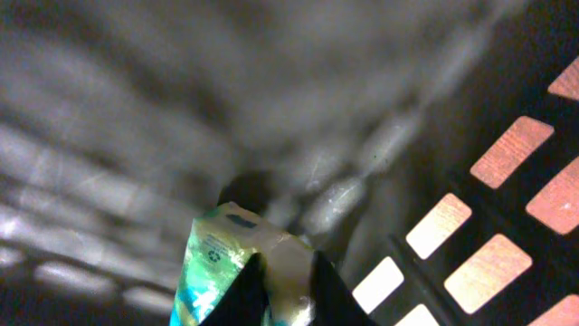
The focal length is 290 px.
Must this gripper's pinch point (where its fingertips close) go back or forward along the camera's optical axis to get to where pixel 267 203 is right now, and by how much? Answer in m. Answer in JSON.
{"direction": "forward", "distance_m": 0.027}

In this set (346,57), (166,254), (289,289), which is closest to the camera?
(289,289)

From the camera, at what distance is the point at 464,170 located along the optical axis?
0.379 ft

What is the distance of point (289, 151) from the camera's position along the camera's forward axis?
0.114 m

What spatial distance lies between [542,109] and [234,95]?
106mm

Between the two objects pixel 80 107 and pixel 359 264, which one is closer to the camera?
pixel 80 107

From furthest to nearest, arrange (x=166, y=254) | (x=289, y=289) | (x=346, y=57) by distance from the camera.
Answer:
(x=166, y=254) → (x=346, y=57) → (x=289, y=289)

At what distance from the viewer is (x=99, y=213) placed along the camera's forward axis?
0.374 feet

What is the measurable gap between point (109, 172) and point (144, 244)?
35 millimetres

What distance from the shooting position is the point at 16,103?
92mm

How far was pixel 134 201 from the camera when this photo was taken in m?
0.114

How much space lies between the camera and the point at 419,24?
0.325 feet

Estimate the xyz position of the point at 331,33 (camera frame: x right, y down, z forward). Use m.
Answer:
(0.014, -0.043, 0.096)

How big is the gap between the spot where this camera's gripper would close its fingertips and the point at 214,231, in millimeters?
26

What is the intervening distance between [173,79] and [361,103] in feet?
0.217

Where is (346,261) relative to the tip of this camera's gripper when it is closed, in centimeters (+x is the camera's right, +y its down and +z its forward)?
(2.7, 1.1, 3.9)

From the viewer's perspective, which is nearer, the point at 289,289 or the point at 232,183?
the point at 289,289

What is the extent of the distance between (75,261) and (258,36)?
11.8cm

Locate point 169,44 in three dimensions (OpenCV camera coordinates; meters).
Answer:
(-0.037, -0.037, 0.091)

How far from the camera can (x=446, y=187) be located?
4.60 inches

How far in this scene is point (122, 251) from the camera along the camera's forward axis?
0.123m

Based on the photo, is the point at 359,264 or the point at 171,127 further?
the point at 359,264

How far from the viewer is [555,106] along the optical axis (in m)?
0.097

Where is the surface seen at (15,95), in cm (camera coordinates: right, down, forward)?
(-8.5, -2.1, 9.1)

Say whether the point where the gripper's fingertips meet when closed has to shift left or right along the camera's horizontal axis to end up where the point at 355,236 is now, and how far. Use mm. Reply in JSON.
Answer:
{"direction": "right", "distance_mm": 30}
